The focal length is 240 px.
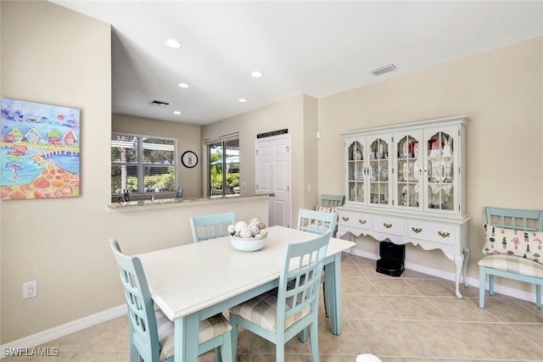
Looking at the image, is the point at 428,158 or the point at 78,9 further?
the point at 428,158

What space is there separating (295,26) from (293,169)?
2.34 m

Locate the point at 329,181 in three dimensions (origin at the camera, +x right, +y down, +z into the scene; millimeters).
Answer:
(998, 0, 4137)

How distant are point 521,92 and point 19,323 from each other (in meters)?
4.92

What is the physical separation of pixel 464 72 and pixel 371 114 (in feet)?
3.73

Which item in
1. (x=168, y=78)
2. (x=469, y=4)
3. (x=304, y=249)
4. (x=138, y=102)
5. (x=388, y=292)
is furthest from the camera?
(x=138, y=102)

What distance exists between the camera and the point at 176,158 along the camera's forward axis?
20.6 ft

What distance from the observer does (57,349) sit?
1808 mm

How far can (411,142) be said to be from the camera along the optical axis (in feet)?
9.87

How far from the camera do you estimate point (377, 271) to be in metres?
3.18

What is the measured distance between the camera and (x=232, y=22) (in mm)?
2168

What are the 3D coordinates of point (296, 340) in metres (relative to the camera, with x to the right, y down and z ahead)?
(0.20, 1.25, 1.89)

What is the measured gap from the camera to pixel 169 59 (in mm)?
2863

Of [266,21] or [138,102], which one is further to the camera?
[138,102]

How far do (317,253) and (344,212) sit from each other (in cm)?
217

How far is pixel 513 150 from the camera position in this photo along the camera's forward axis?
253 centimetres

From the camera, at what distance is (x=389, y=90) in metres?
3.42

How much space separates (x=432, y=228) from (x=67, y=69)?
12.6 ft

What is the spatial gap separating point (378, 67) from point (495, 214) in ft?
7.03

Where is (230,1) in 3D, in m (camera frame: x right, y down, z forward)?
(-0.32, -1.42, 1.90)

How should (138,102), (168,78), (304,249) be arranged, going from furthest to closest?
1. (138,102)
2. (168,78)
3. (304,249)

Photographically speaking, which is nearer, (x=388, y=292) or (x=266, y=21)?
(x=266, y=21)
